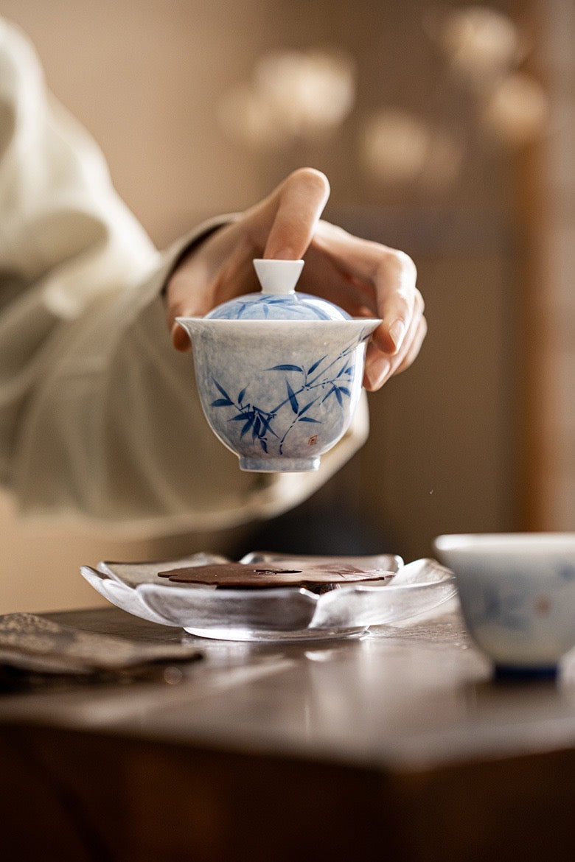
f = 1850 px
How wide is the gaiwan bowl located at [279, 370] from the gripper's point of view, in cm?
My estimate is 9.9 centimetres.
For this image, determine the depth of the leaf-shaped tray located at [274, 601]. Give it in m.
Roughly 0.807 metres from the viewpoint.
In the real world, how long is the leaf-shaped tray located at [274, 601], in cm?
About 15.7 centimetres, I think.
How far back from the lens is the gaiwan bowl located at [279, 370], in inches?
Somewhere near 33.9 inches.
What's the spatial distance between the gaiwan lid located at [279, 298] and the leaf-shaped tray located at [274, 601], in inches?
Roughly 6.0 inches in a straight line.
